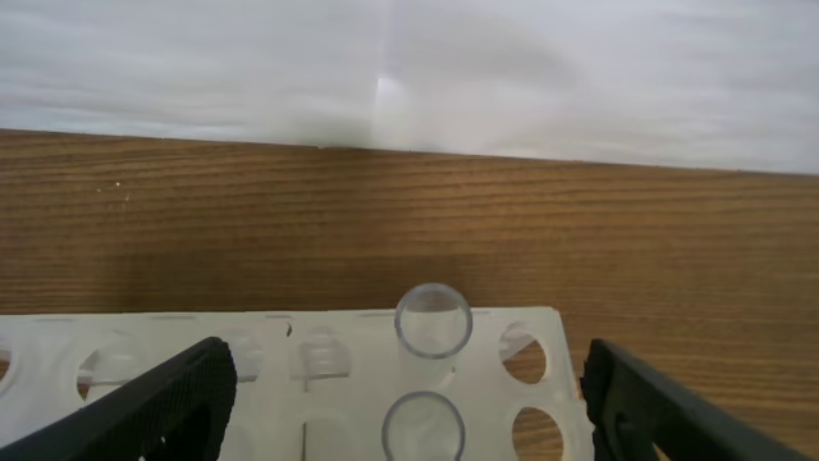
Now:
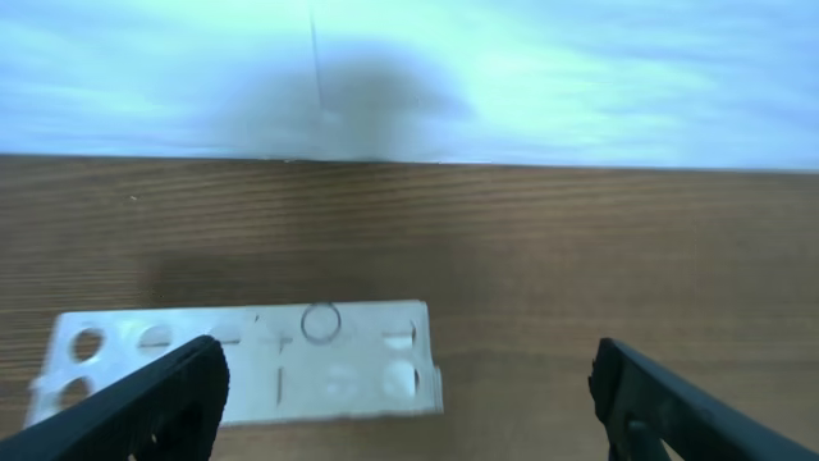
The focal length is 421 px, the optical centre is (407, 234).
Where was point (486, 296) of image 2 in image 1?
[589, 322]
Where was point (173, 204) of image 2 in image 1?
[170, 193]
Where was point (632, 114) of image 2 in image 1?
[762, 92]
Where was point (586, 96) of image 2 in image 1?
[713, 64]
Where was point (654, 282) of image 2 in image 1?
[797, 308]
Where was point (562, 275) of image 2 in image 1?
[680, 297]
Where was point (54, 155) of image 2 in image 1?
[16, 129]
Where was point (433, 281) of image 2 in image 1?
[517, 301]
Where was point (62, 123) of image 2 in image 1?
[28, 80]
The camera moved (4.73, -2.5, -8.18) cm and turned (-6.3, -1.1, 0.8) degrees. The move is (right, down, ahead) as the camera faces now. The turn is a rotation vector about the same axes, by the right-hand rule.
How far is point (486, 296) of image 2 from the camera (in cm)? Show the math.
In image 1: (589, 322)
Lens distortion: small
With the camera's turn undone = (589, 322) rotated by (6.3, 1.1, -0.8) degrees = (596, 273)
Shift in x = 596 - 486 = 110 px
Pixels from centre = 596 - 407 = 189 px
Depth = (focal length * move right - pixels from centre * move ahead) / shift = (421 * 4.73 - 189 * (-8.18)) / 110 = (1991.33 - (-1546.02)) / 110 = 3537.35 / 110 = 32.2 cm
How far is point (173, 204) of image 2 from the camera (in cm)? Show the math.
In image 1: (170, 193)
Lens distortion: small
With the camera's turn undone = (170, 193) rotated by (6.3, 1.1, -0.8) degrees = (176, 150)
Shift in y = 150 - 204 = -54 px
Pixels from centre = 150 - 234 = -84 px
Depth = (focal length * move down - pixels from centre * move ahead) / shift = (421 * (-2.5) - (-84) * (-8.18)) / (-54) = (-1052.5 - 687.12) / (-54) = -1739.62 / (-54) = 32.2 cm
